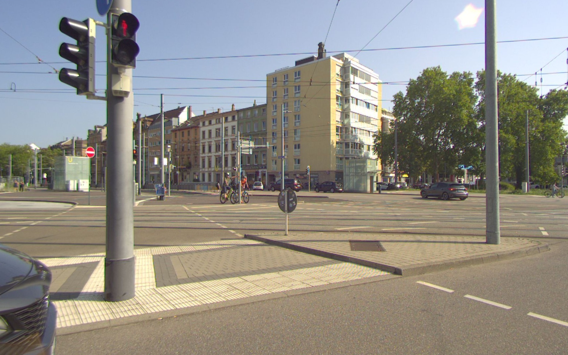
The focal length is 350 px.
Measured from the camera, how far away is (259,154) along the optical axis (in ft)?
239

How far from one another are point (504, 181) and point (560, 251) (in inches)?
2879

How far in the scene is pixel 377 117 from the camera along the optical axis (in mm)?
76303

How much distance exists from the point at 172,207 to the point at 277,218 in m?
6.71

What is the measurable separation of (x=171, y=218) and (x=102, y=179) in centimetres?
851

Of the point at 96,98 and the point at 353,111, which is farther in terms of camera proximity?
the point at 353,111

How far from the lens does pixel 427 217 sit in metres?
13.4

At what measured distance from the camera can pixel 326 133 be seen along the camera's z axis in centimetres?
6181

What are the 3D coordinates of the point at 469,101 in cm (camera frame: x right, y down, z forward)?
(3008, -1188, 5706)

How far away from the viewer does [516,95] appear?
63.6 metres

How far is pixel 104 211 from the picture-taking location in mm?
3967

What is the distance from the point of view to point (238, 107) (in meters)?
76.5

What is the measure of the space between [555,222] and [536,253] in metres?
6.17

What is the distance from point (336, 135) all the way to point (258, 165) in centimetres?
1814

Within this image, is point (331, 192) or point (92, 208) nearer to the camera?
point (92, 208)

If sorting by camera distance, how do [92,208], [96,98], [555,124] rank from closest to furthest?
[96,98] < [92,208] < [555,124]

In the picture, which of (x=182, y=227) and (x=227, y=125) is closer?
(x=182, y=227)

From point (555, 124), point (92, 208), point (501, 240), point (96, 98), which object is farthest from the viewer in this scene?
point (555, 124)

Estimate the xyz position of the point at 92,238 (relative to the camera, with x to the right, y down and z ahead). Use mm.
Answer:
(-4763, 1450, 8505)

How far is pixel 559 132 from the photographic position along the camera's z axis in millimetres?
57684

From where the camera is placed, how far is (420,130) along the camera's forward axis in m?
56.6

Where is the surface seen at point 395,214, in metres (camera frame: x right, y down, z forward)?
(4.44, 1.44, 13.97)

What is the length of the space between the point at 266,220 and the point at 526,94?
71101 mm
